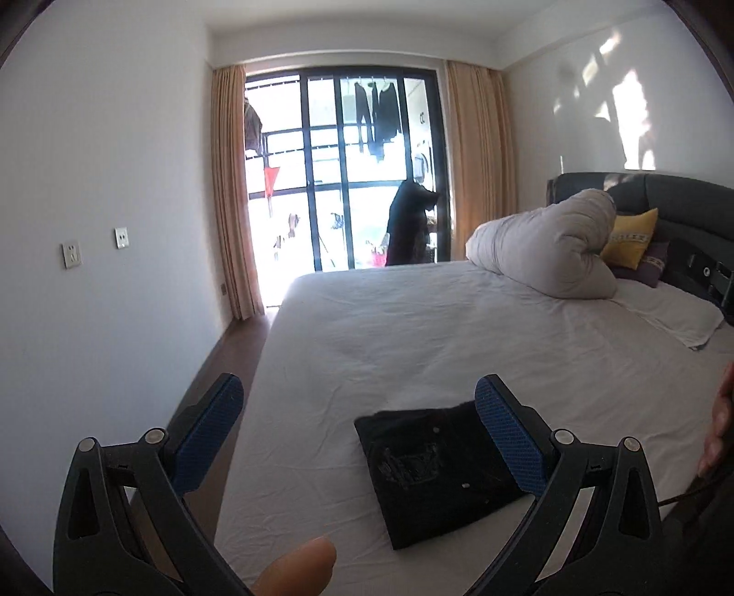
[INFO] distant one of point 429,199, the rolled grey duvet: point 429,199
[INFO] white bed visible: Y
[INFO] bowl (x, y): not in frame
